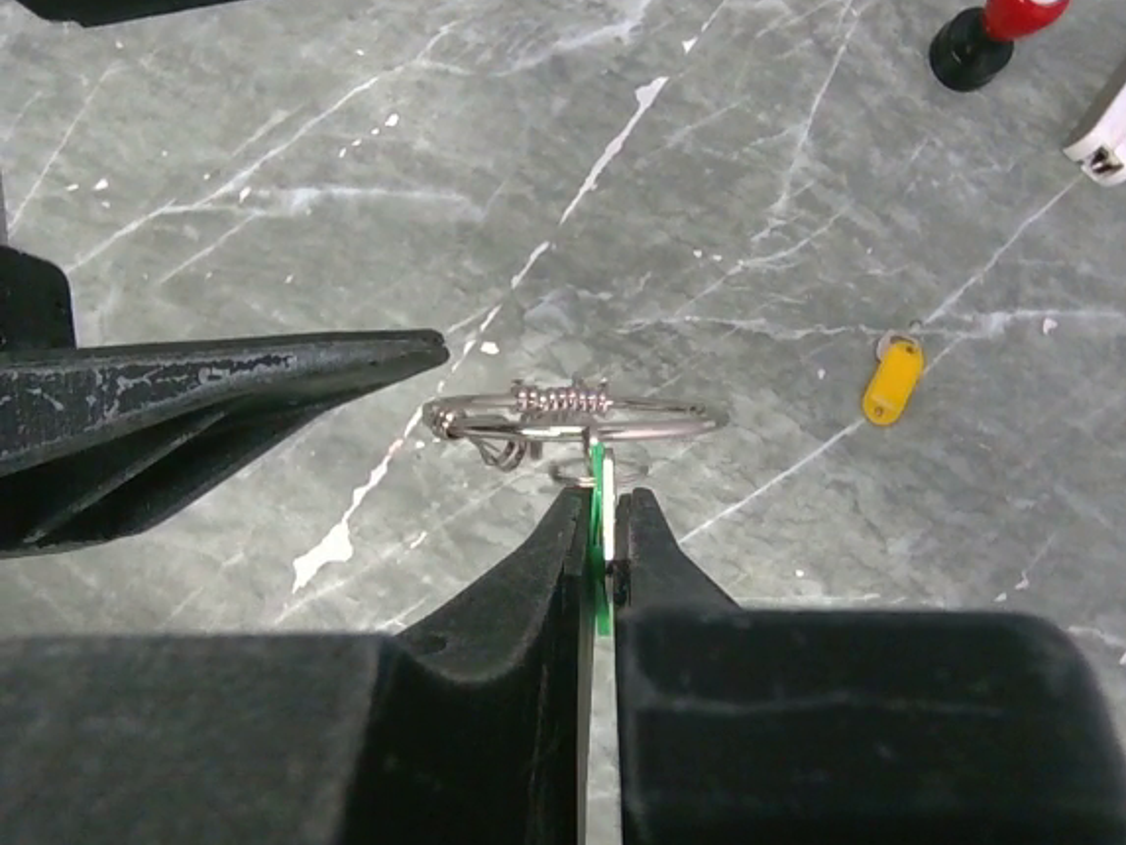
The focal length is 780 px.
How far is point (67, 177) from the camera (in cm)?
37.6
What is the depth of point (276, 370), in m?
0.129
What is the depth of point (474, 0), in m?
0.409
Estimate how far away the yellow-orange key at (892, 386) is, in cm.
43.3
